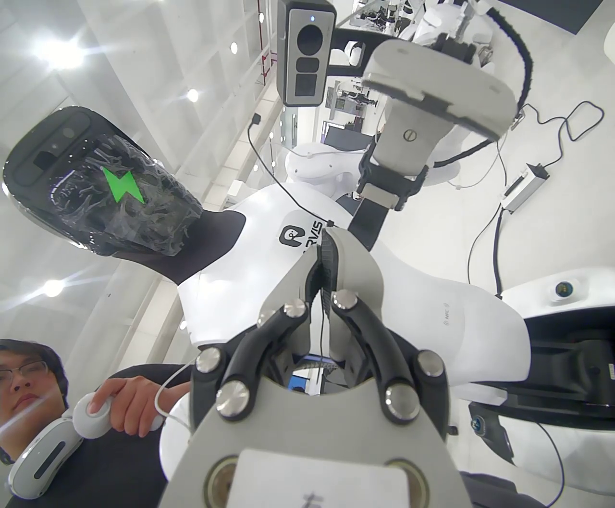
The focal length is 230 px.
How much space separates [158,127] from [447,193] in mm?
4343

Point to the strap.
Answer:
(277,182)

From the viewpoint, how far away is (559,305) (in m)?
0.644

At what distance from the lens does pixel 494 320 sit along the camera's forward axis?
42.4cm

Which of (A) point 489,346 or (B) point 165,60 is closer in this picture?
(A) point 489,346

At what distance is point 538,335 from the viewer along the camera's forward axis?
2.420ft

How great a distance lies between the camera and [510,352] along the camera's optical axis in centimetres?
41.0

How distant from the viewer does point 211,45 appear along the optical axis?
3904mm

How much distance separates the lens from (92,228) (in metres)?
0.264

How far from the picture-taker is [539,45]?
144.7 centimetres

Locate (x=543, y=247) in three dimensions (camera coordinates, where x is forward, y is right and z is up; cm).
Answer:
(111.2, 111.5, -2.8)

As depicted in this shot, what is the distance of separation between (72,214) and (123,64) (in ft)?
13.543

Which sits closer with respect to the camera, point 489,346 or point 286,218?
point 286,218

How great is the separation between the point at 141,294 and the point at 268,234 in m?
5.222

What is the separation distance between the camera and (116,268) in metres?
3.652

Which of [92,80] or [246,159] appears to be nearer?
[92,80]

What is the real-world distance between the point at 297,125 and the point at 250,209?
21.531ft

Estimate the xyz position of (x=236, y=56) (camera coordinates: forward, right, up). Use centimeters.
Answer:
(463.6, -171.7, 388.6)
